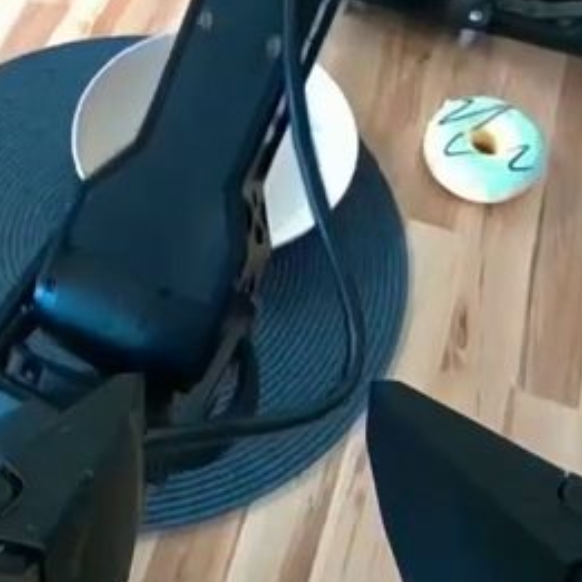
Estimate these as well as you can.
<question>Does the pale green donut located at <485, 150> measure under 33 millimeters across?
Options: No | Yes</question>
<answer>No</answer>
<question>Should the pale green donut located at <485, 150> go left or right if it is to be horizontally centred in this photo?
Options: right | left</question>
<answer>left</answer>
